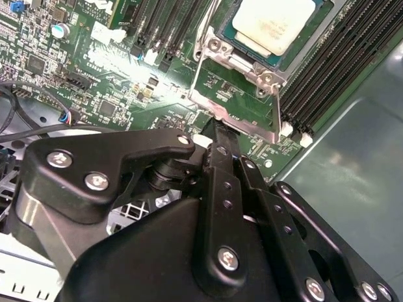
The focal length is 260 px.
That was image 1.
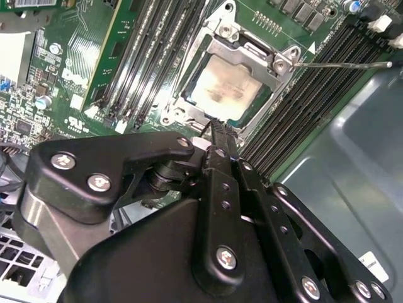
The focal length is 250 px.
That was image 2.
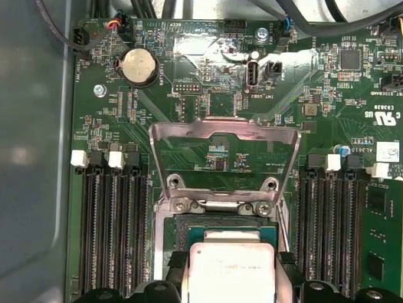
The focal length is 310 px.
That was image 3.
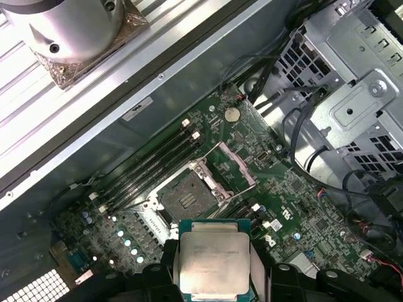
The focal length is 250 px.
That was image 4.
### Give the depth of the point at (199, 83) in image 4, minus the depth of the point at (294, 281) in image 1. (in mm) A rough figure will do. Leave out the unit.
199

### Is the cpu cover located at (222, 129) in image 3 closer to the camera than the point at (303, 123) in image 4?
Yes.

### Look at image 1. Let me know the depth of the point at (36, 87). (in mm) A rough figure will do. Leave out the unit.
196

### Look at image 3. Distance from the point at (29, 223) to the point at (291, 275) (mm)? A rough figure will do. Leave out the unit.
125

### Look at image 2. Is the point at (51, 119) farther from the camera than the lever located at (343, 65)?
Yes.

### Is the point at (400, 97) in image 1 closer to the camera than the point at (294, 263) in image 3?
No.

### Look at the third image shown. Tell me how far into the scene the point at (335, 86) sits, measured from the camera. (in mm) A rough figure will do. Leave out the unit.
172

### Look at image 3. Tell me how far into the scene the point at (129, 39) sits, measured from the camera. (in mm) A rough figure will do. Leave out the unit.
176

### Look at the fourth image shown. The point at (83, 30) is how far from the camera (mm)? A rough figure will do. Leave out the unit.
310

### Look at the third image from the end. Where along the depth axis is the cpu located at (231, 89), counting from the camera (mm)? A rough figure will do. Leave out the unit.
185

